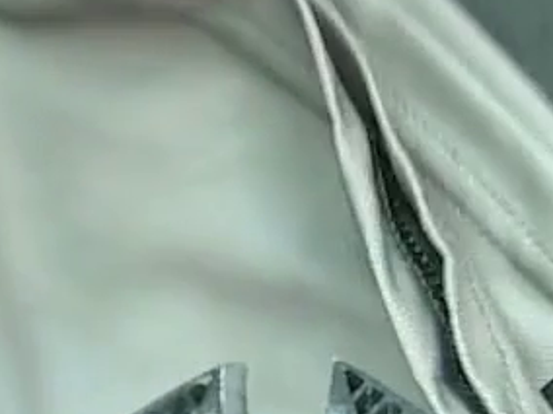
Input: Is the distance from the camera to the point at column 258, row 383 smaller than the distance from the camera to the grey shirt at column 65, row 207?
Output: Yes.
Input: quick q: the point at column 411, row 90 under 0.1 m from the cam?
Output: No.
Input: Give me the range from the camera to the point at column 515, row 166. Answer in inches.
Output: Around 7.5 in.
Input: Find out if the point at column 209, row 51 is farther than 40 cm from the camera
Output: No.
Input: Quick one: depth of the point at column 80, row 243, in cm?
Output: Around 19.9 cm.
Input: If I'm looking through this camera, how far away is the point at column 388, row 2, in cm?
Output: Around 20.2 cm.
